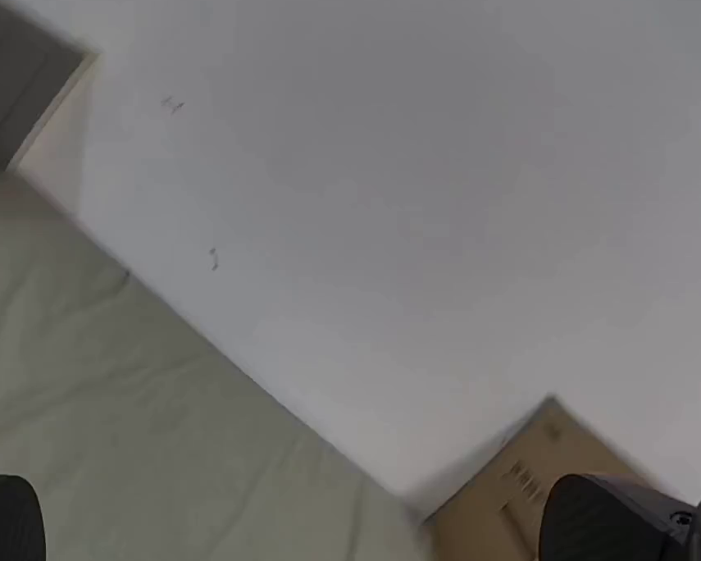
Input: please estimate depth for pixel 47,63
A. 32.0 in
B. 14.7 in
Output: A
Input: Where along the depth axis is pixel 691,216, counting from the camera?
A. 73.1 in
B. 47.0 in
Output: B
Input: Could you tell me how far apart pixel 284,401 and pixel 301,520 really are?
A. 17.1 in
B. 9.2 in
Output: A
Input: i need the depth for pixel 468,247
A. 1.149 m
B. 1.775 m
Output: A
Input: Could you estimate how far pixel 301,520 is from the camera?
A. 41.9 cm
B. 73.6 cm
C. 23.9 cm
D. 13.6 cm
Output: B
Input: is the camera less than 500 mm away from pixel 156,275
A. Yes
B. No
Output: B
